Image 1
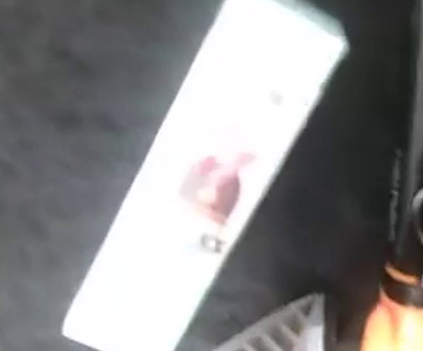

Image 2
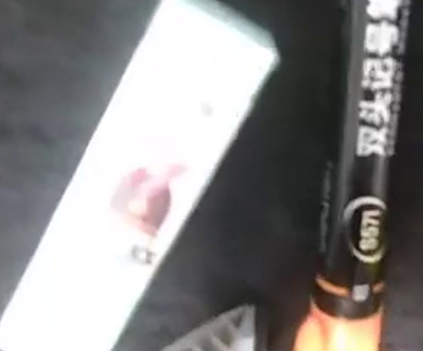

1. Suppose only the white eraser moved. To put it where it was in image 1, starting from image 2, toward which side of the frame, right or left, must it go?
Right.
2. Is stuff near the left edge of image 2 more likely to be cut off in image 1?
No.
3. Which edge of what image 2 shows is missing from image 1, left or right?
Right.
